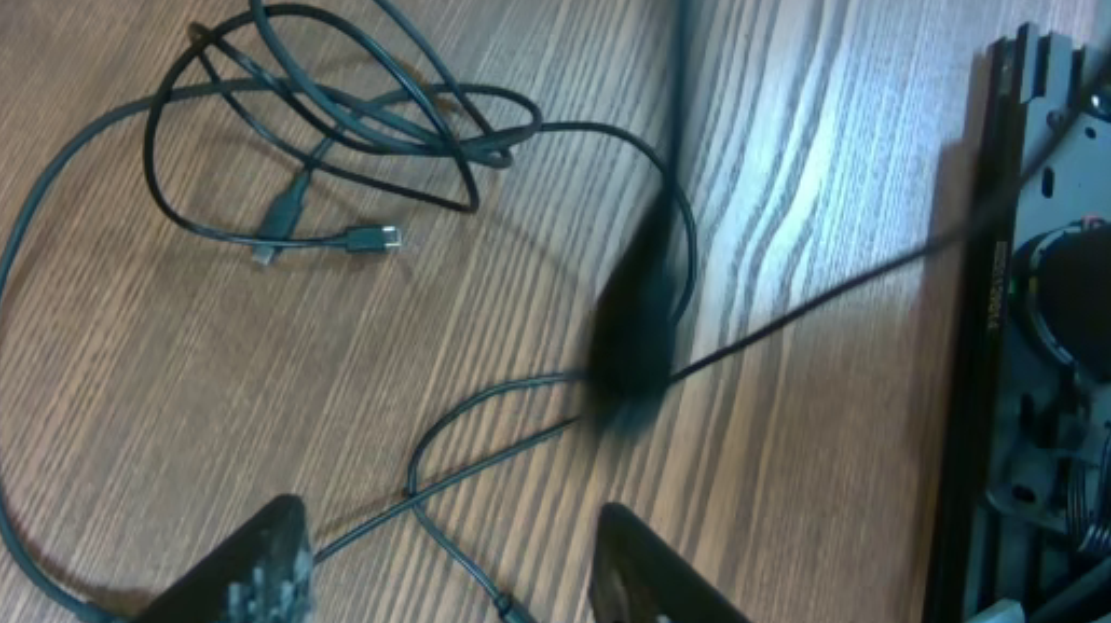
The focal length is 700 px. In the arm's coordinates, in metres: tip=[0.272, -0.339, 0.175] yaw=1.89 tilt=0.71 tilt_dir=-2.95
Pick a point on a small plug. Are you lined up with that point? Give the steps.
Small plug: pixel (518, 621)
Spot straight below the gripper: (404, 486)
Gap right in the image ≈ 0.046 m
Gap up in the image ≈ -0.050 m
Image right, in the arm's axes = (cos(yaw), sin(yaw)) = (cos(1.89), sin(1.89)) = (-0.314, 0.949)
Image up, in the arm's axes = (-sin(yaw), cos(yaw)) = (-0.949, -0.314)
Move = gap right × image right + gap up × image up = 0.046 × (-0.314, 0.949) + (-0.050) × (-0.949, -0.314) = (0.033, 0.059) m
Target = tip + move = (0.272, -0.339) + (0.033, 0.059) = (0.305, -0.280) m
Distance to move = √(0.033² + 0.059²) = 0.068 m
Lined up (within 0.02 m)? 0.068 ≥ 0.02, so no
